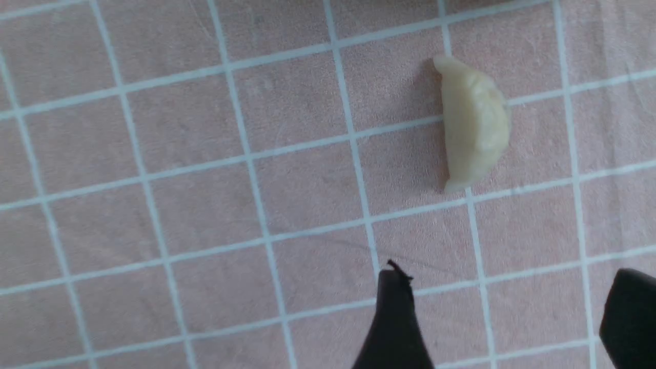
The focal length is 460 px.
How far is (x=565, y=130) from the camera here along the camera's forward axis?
0.22 metres

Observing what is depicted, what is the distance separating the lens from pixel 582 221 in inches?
8.78

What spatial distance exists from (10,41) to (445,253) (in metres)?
0.22

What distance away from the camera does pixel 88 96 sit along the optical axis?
0.681 feet

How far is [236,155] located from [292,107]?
0.03m

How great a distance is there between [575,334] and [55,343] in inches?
10.00

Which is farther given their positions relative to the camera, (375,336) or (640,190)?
(640,190)

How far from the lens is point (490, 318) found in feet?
0.75

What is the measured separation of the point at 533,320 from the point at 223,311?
0.497 feet

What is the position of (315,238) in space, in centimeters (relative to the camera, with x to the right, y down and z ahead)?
(-0.8, 2.3, 22.0)

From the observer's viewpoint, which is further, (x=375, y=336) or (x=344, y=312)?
(x=344, y=312)

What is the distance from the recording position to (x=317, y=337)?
227 mm

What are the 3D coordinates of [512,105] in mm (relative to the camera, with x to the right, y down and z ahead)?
(83, -39, 214)

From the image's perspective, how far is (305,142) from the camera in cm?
21.3

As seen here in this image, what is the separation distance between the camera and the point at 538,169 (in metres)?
0.22

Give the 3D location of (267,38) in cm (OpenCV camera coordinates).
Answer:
(-2.9, -6.7, 20.6)

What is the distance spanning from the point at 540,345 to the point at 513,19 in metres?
0.16

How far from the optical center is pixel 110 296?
0.22m

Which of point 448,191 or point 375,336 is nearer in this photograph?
point 375,336

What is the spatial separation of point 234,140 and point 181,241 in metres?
0.05

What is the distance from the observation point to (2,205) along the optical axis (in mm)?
214
